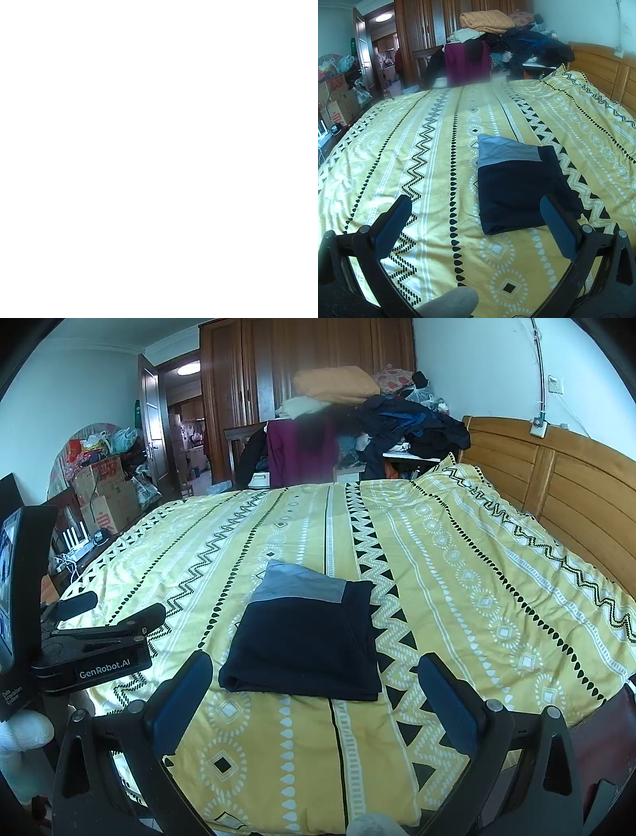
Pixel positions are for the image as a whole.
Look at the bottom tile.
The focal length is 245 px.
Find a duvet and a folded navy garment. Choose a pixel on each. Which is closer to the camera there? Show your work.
Duvet: pixel (457, 577), depth ≈ 53.9 cm
Folded navy garment: pixel (306, 641), depth ≈ 40.7 cm
Comparison: 40.7 < 53.9
Closer: folded navy garment
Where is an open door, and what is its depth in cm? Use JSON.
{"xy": [153, 430], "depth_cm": 162.9}
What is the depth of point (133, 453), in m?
1.467
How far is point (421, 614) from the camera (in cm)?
46.2
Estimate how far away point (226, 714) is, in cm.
31.2
